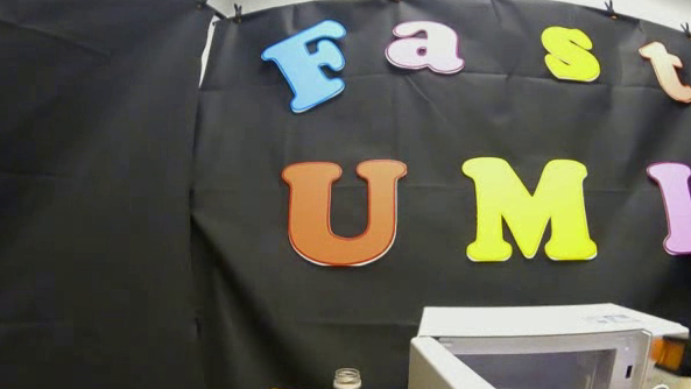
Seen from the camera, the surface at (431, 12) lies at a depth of 1.06 metres.
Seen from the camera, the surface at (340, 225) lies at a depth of 0.88 metres.
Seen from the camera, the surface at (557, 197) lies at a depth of 0.82 metres.
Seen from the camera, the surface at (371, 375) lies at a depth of 0.76 metres.
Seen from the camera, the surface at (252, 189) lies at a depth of 0.92 metres.
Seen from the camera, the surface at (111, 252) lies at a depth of 0.67 metres.
